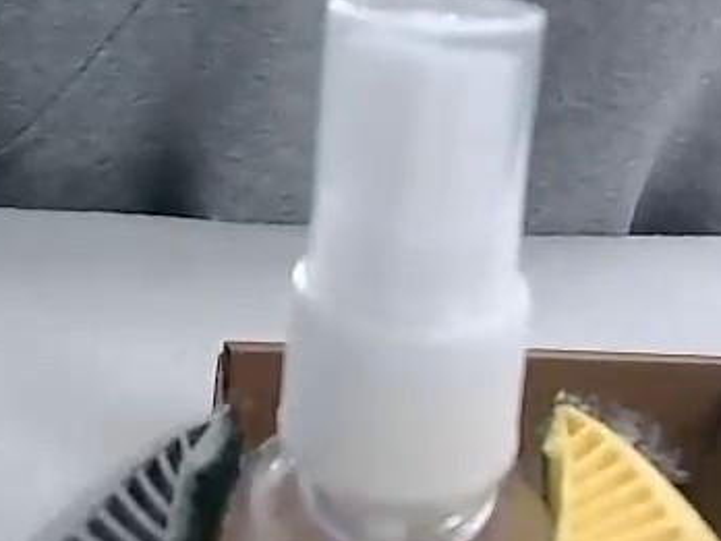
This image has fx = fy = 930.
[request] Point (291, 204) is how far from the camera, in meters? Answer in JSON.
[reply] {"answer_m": 0.448}
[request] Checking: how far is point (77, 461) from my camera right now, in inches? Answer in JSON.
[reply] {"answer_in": 11.9}
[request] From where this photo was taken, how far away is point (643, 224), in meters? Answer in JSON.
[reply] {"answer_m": 0.485}
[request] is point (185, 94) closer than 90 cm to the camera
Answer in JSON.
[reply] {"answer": true}
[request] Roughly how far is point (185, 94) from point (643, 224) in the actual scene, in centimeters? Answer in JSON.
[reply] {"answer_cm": 24.1}
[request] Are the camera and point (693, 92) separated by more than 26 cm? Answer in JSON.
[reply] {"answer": true}
